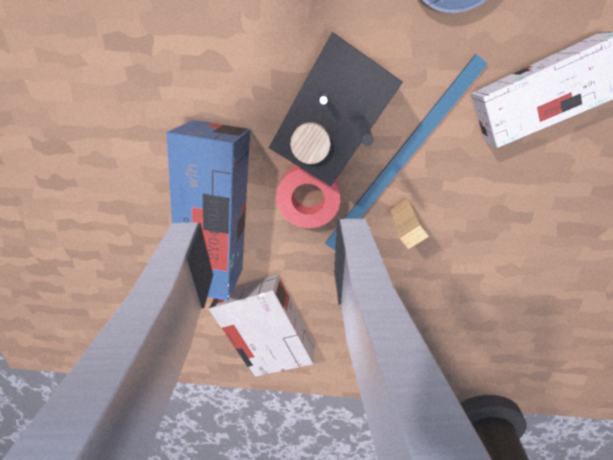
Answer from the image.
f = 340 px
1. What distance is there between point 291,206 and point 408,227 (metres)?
0.11 m
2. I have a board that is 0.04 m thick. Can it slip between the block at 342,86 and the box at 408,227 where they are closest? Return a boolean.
true
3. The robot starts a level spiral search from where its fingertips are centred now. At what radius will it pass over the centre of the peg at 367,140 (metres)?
0.04 m
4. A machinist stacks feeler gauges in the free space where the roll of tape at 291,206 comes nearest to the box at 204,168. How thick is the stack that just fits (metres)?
0.03 m
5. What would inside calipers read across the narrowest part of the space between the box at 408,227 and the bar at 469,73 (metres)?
0.02 m
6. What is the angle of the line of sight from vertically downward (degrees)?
28°
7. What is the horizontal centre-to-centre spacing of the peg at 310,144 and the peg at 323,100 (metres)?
0.03 m
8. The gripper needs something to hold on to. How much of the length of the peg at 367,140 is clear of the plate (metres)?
0.06 m
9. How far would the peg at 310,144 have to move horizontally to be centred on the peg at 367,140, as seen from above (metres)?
0.04 m
